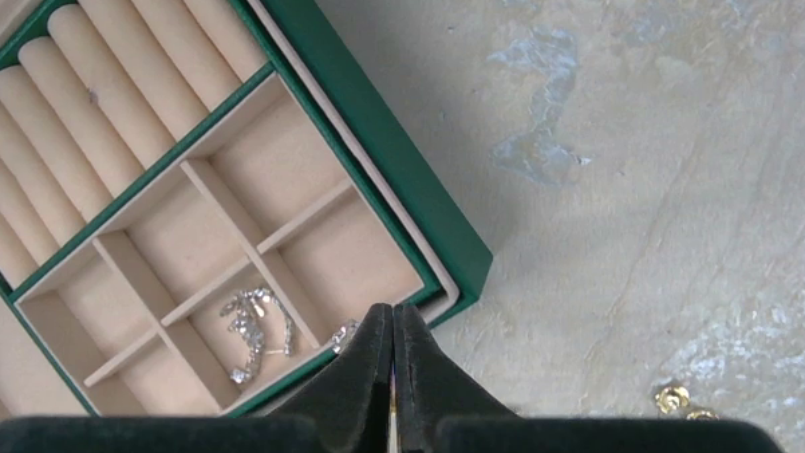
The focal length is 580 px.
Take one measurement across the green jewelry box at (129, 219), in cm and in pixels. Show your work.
True size ≈ 15.4 cm
Edges: (7, 43), (259, 405)
Apparent size = √((259 - 7)² + (405 - 43)²) = 441 px
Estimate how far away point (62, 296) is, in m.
0.24
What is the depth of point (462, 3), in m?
0.22
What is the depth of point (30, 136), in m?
0.21
